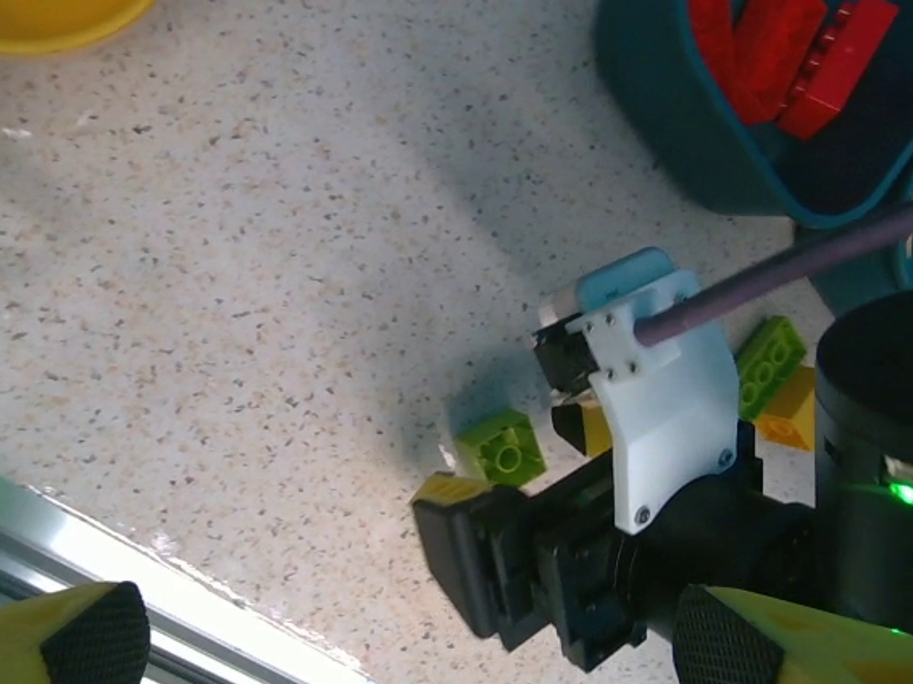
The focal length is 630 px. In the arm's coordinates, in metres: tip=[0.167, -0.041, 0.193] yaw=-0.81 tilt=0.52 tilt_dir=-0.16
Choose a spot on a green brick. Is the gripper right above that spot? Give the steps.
Green brick: pixel (773, 354)
Going straight down, the gripper lands at: (227, 401)
Offset right in the image ~ 0.307 m
Offset up in the image ~ 0.009 m
Image right, in the arm's axes = (cos(yaw), sin(yaw)) = (cos(-0.81), sin(-0.81)) = (0.689, -0.724)
Image up, in the arm's axes = (-sin(yaw), cos(yaw)) = (0.724, 0.689)
Move = offset right * image right + offset up * image up = 0.307 * (0.689, -0.724) + 0.009 * (0.724, 0.689) = (0.218, -0.216) m
Target = tip + move = (0.167, -0.041) + (0.218, -0.216) = (0.385, -0.257) m
Length of the move = sqrt(0.218**2 + (-0.216)**2) = 0.307 m
Lined up (within 0.02 m)? 0.307 >= 0.02, so no
